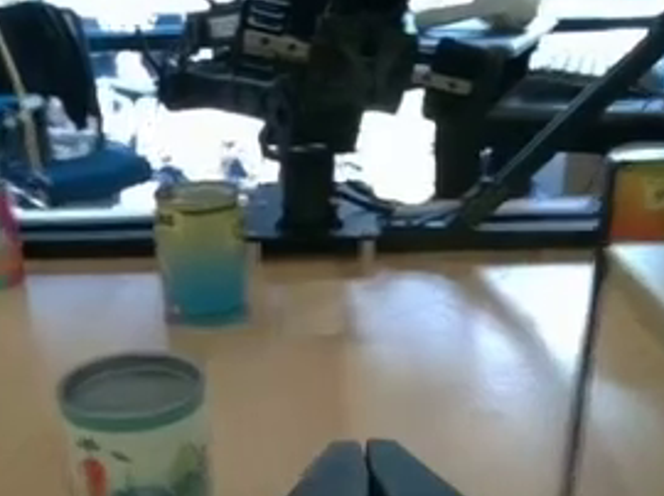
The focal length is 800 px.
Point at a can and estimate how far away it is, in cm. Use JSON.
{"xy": [134, 394], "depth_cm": 34.6}
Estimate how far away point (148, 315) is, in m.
0.632
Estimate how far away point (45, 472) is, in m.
0.433
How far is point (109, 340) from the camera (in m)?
0.590
